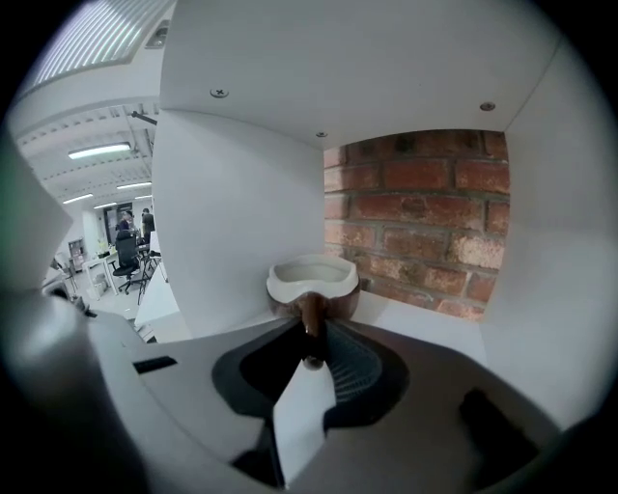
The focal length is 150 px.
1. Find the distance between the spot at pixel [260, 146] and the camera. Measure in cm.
13.8 cm
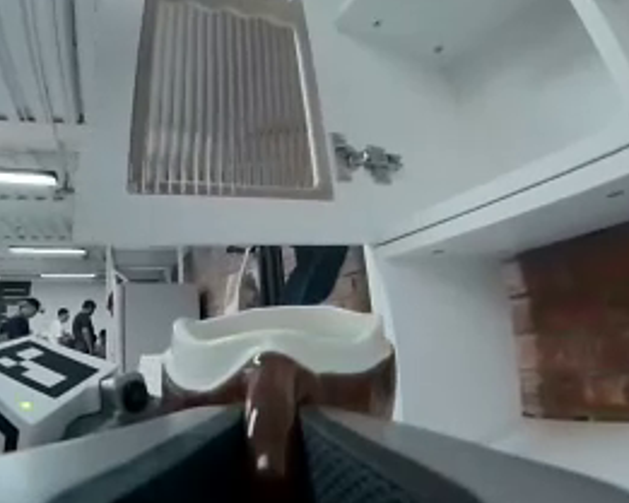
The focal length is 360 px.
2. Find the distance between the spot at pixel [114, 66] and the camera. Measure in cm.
30.9 cm
